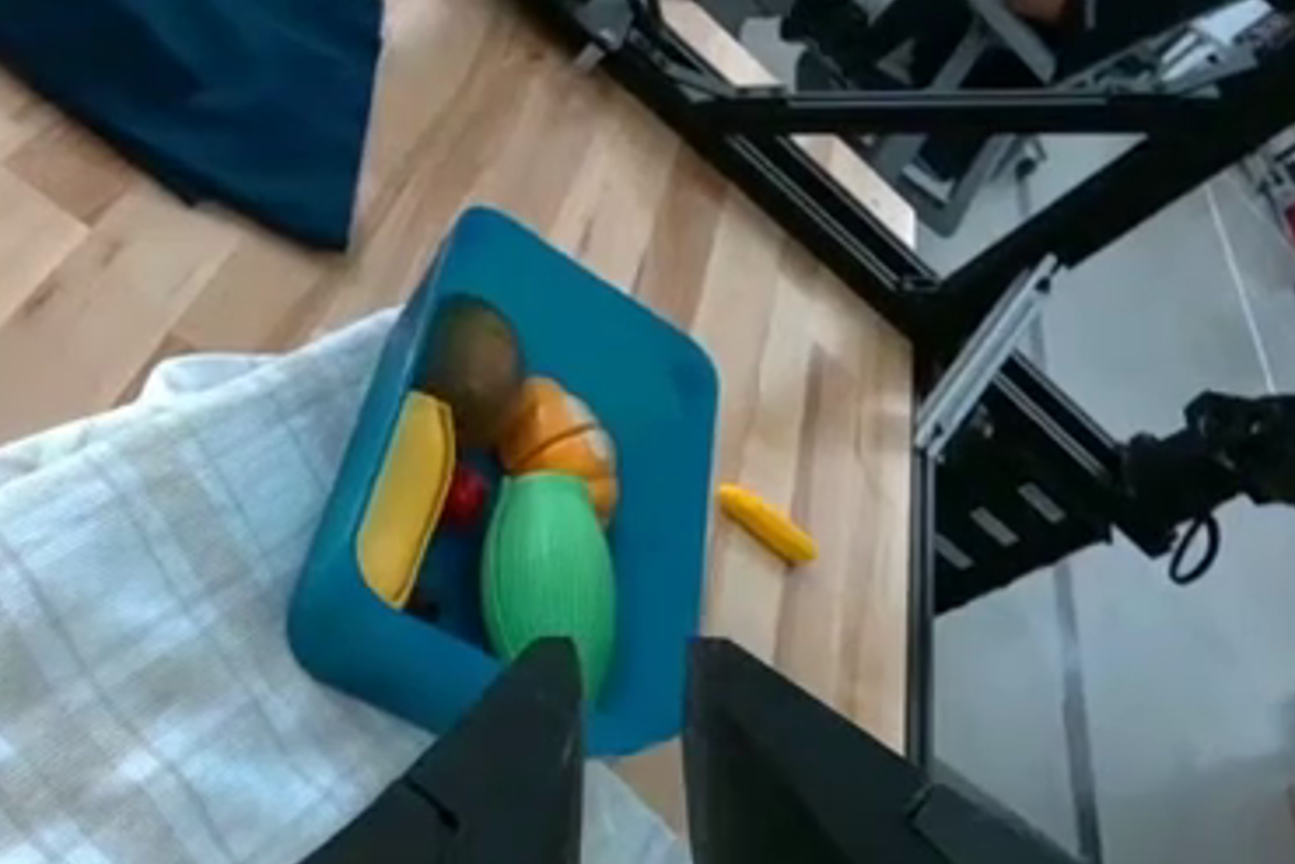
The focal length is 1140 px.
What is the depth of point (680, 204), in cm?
71.3
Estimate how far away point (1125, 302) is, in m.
3.908
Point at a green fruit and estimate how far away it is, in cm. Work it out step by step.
Pixel: (551, 575)
Edges: (481, 587), (614, 587)
Size in the image = 614 − 481 = 133 px
Actual size ≈ 4.7 cm
Depth = focal length × actual size / size in the image = 1140 × 4.7 / 133 = 40.3 cm
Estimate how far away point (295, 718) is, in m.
0.357
